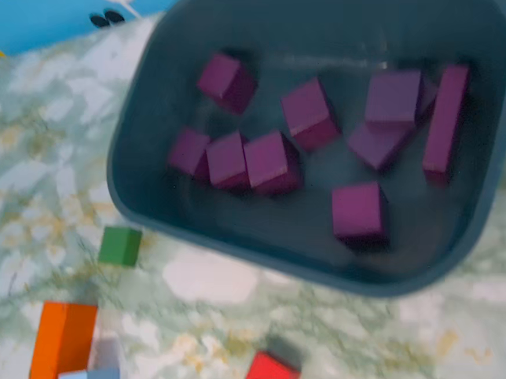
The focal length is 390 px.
4 centimeters wide hole, the purple cube at pixel (305,106) pass or not
Reply YES or NO.
Answer: YES
What's the depth to the purple cube at pixel (305,106)? Give it in centimeters. Answer in a sentence.
Answer: It's about 25.6 centimeters away.
